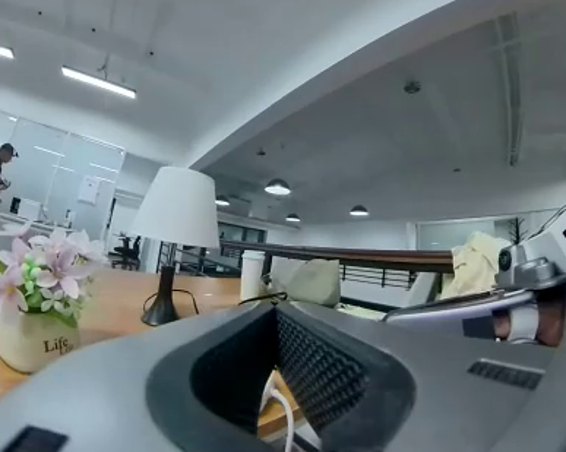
I need to know: is point (285, 372) nearer the camera than point (151, 110) is? Yes
Where along the depth axis is point (430, 122), counting from the camera (cm)? 269 cm
Give me the depth of point (145, 51). Report lengths in cm. 248 cm
Tell me the distance from the camera to point (438, 144). Report lengths in cm. 315 cm
How far does the camera sit from point (141, 37) (cm)? 220 cm
